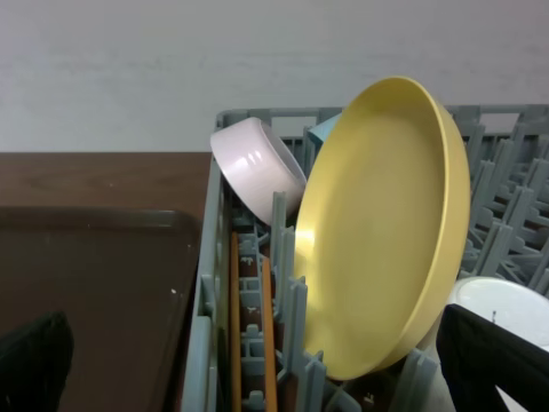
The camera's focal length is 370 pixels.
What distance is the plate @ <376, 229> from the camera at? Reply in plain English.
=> Approximately 26.1 centimeters.
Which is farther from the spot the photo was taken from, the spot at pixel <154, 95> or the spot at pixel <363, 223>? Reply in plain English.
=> The spot at pixel <154, 95> is further.
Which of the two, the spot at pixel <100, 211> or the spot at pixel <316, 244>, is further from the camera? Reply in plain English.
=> My answer is the spot at pixel <100, 211>.
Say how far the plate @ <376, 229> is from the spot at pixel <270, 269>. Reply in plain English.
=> Close to 12.1 centimeters.
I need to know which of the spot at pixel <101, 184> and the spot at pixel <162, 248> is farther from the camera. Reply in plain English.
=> The spot at pixel <101, 184>.
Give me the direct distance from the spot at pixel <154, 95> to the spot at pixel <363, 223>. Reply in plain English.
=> Somewhere around 41.3 centimeters.
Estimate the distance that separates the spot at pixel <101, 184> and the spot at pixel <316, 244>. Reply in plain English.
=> 33.7 centimeters or so.
